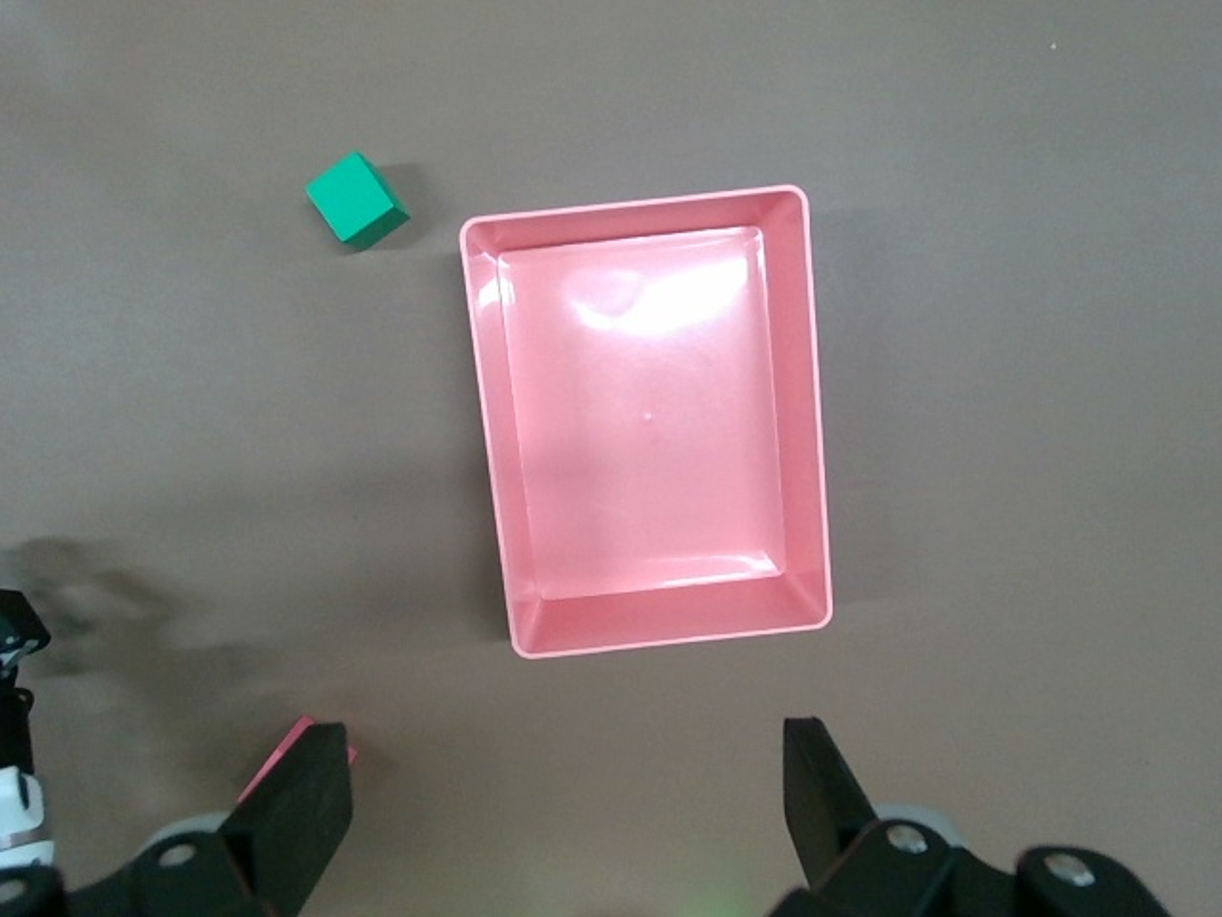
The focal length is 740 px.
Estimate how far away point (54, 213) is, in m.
0.59
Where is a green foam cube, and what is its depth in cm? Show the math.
Location: (354, 199)
Opposite edges: (327, 223), (385, 182)
Apparent span = sqrt((385 - 327)^2 + (223 - 182)^2) = 71 px
Real span: about 5.3 cm
Distance from the camera = focal length * real span / apparent span = 740 * 5.3 / 71 = 55.2 cm
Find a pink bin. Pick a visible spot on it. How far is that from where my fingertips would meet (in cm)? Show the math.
Where the fingertips would meet: pixel (566, 730), depth: about 16.4 cm
Pink bin: pixel (646, 358), depth: about 61.6 cm
Ahead = object depth - fingertip depth = 61.6 - 16.4 = 45.2 cm
Right of the fingertips: about 3.7 cm
Down from the fingertips: about -14.6 cm
Distance = sqrt(ahead^2 + right^2 + down^2) = sqrt(45.2^2 + 3.7^2 + (-14.6)^2) = 47.6 cm
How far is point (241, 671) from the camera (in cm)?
65.8
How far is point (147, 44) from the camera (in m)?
0.57
